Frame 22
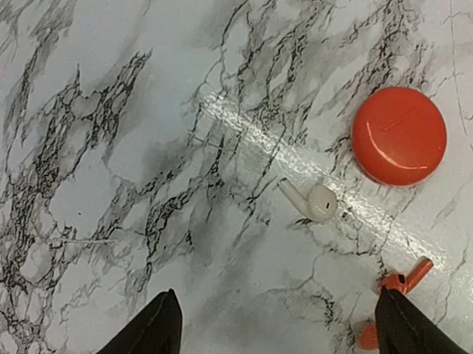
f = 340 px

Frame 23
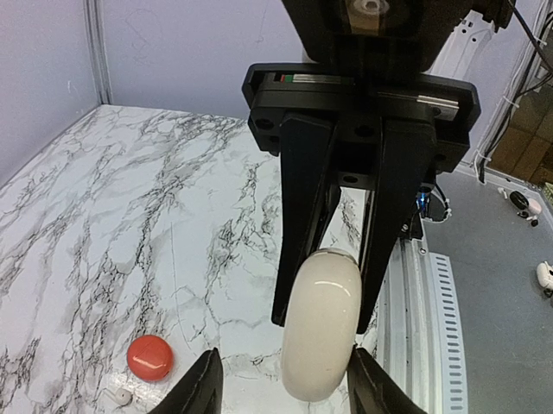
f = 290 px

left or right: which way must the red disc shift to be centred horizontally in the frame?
right

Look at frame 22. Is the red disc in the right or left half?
right

